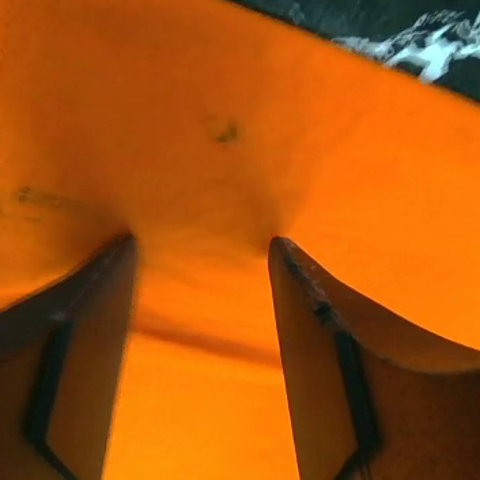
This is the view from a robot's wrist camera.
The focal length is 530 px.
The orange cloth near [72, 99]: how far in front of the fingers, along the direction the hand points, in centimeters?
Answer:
Roughly 1.7 centimeters.
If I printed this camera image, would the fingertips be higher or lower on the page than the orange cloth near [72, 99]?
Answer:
Lower.
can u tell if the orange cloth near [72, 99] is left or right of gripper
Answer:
Left!
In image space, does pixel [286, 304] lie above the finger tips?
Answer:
No.
